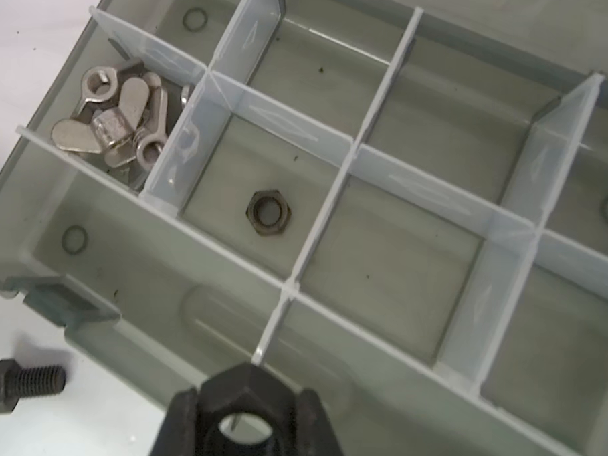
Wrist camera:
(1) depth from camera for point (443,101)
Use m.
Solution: about 0.243 m
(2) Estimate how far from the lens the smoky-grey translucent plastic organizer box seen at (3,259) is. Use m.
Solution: about 0.221 m
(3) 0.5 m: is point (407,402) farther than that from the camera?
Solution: no
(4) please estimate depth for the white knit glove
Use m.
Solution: I don't see a white knit glove.
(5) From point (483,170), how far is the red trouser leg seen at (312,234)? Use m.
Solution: I can't answer that: there isn't a red trouser leg in the photo.
